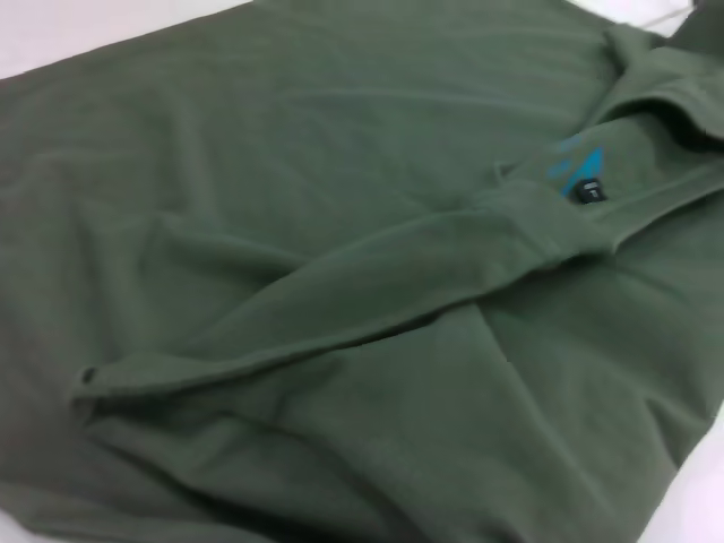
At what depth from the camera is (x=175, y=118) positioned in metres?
0.40

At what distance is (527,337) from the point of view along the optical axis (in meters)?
0.29

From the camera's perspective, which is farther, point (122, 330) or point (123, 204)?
point (123, 204)

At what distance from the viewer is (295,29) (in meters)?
0.48

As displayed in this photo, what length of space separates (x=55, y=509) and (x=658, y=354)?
23.2cm

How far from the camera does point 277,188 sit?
13.91 inches

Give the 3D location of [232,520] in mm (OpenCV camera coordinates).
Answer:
(-42, 85, 240)

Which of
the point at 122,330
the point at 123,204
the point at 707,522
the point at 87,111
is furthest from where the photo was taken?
the point at 87,111

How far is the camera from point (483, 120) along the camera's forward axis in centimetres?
40.4

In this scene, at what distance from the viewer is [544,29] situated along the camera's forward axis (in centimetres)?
49.0

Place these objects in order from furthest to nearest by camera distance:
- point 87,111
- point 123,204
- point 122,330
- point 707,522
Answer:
point 87,111 → point 123,204 → point 122,330 → point 707,522

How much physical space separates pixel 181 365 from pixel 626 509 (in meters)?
0.17

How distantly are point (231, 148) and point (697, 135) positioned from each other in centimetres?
24.7

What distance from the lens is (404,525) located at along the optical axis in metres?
0.23

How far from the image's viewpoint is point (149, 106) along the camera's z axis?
0.41 meters

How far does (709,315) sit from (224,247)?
211mm

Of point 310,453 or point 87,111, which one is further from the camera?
point 87,111

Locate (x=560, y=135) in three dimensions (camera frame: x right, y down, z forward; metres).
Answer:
(0.117, -0.080, 0.394)

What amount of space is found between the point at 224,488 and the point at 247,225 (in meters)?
0.13

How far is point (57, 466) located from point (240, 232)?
130 mm

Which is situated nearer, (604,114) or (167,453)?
(167,453)

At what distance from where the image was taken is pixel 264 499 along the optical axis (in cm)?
24.0

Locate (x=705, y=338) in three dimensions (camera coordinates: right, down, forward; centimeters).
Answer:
(14.0, 2.5, 27.8)
